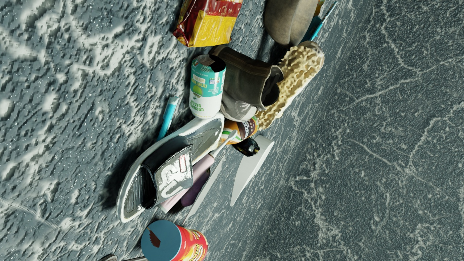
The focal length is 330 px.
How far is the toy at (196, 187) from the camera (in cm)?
74.2
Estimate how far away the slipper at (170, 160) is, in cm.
55.3
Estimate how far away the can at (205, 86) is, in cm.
55.3
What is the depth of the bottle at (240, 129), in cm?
75.9
